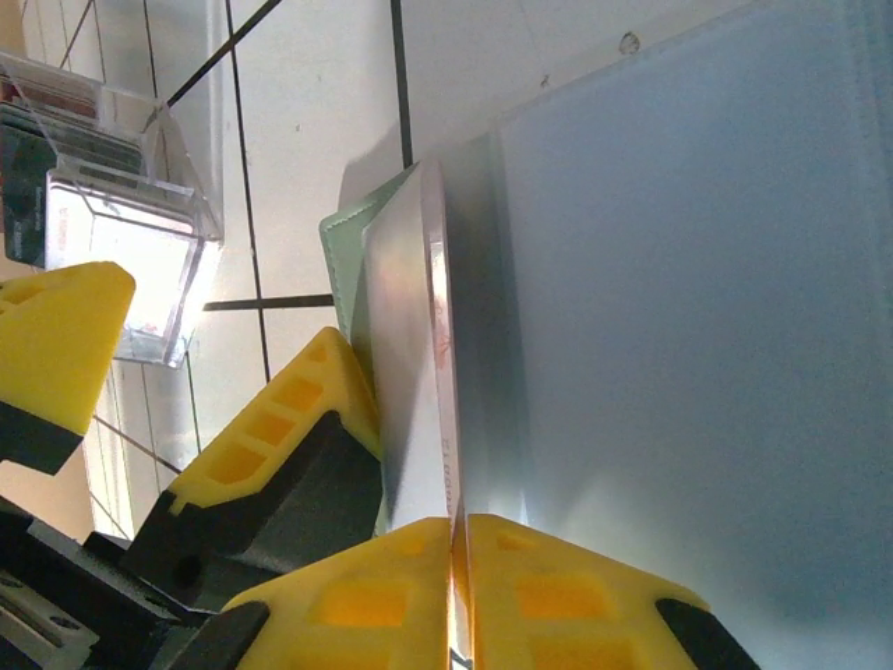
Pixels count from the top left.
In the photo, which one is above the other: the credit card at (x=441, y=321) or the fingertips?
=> the credit card at (x=441, y=321)
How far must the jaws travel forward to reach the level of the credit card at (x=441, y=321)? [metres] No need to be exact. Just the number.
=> 0.03
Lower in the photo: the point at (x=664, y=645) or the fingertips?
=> the point at (x=664, y=645)
